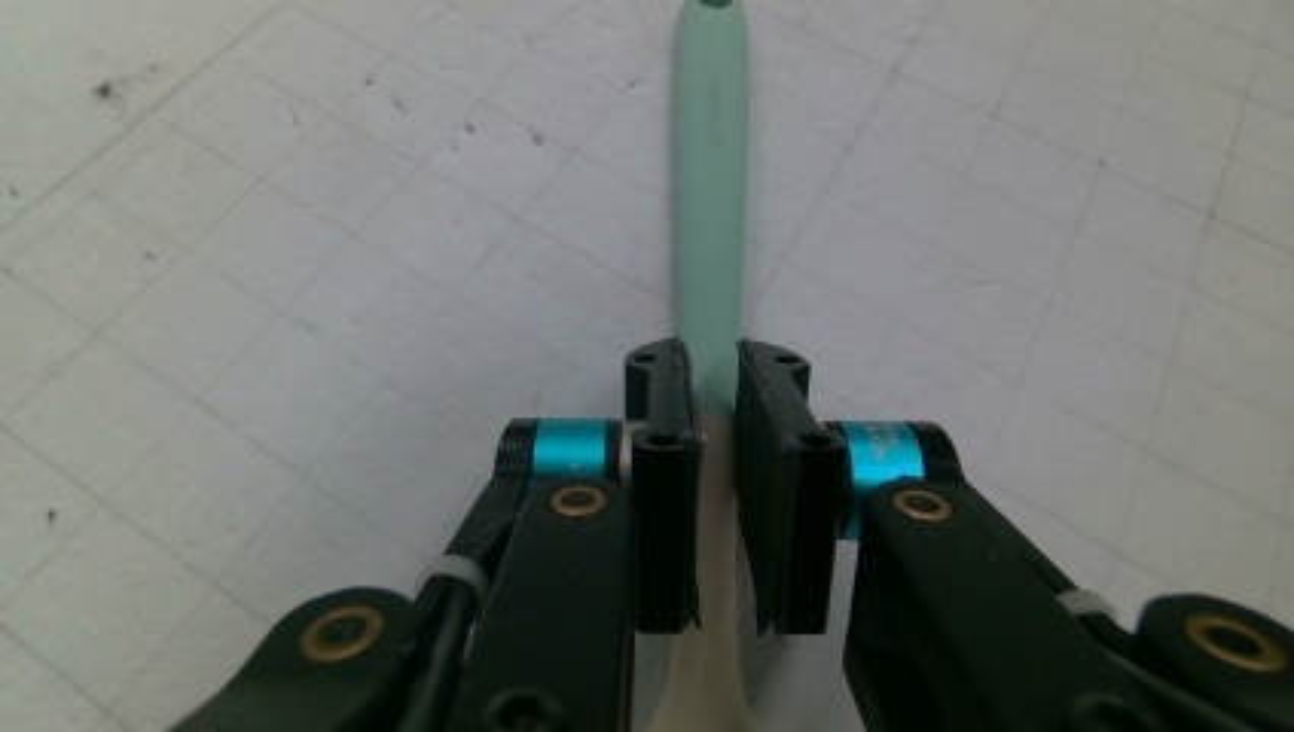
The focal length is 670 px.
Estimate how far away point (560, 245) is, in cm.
12.6
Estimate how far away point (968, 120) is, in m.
0.144
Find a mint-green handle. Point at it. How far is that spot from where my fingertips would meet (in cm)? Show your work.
Where the fingertips would meet: at (703, 409), depth: about 11.4 cm
Mint-green handle: at (712, 83), depth: about 14.2 cm
Forward = object depth - fingertip depth = 14.2 - 11.4 = 2.8 cm
Right of the fingertips: about 0.4 cm
Down from the fingertips: about -6.8 cm
Straight-line distance = sqrt(forward^2 + right^2 + down^2) = sqrt(2.8^2 + 0.4^2 + (-6.8)^2) = 7.4 cm
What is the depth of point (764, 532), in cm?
8.1
